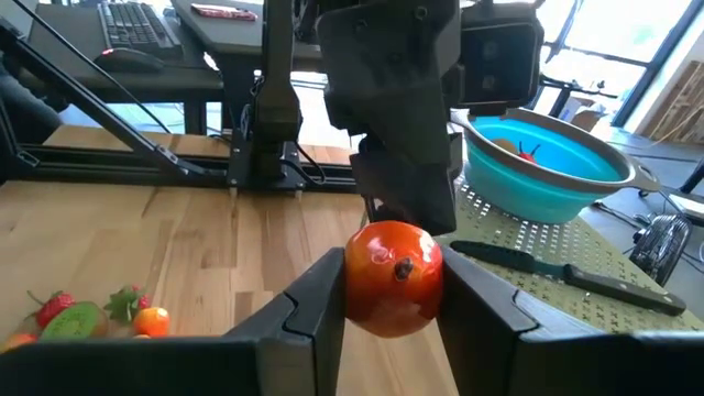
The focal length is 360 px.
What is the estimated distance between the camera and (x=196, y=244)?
1.562ft

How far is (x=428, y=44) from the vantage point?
13.9 centimetres

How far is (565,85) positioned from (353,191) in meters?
2.476

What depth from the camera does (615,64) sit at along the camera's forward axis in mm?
4268

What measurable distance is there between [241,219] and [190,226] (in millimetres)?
71

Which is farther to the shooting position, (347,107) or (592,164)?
(592,164)

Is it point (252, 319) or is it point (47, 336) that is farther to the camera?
point (47, 336)

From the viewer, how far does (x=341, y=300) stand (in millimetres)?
87

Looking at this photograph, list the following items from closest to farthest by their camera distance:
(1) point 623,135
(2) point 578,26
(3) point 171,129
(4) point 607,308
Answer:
(4) point 607,308
(3) point 171,129
(2) point 578,26
(1) point 623,135

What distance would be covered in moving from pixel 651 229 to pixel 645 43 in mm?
3916

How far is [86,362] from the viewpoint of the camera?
0.108 ft

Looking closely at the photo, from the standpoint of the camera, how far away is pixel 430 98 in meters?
0.126

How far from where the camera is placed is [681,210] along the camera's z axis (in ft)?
8.902

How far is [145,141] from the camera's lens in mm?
522

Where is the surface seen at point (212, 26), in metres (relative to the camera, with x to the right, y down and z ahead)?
(-0.357, -0.417, 0.862)

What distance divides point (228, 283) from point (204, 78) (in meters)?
0.566

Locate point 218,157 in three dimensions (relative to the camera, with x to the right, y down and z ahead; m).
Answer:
(-0.256, -0.072, 0.645)
